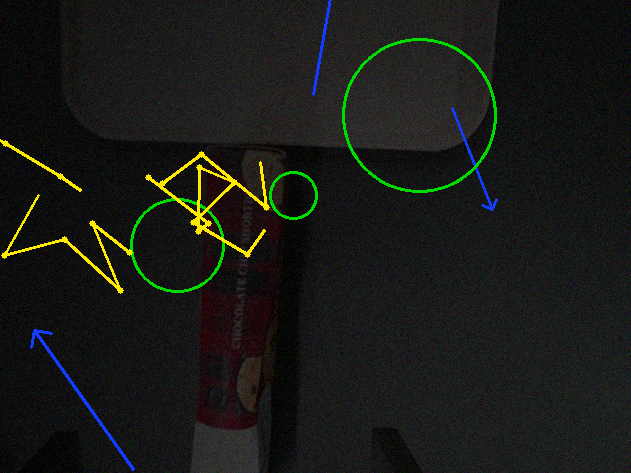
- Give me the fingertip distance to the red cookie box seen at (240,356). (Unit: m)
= 0.089
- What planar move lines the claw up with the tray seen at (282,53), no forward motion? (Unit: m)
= 0.027 to the right; 0.162 up
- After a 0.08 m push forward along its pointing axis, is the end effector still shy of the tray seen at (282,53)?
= yes
